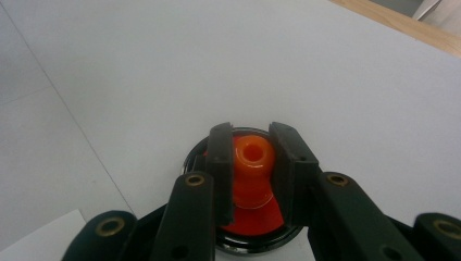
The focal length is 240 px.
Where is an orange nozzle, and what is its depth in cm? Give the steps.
Position in the image: (253, 150)
Edge pixels: (254, 135), (254, 208)
Span in the image = 208 − 135 = 73 px
True span ≈ 3.0 cm
Depth = focal length × true span ÷ span in the image = 240 × 3.0 ÷ 73 = 9.9 cm
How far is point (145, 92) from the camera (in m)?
0.172
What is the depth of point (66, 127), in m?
0.149
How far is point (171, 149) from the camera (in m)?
0.144
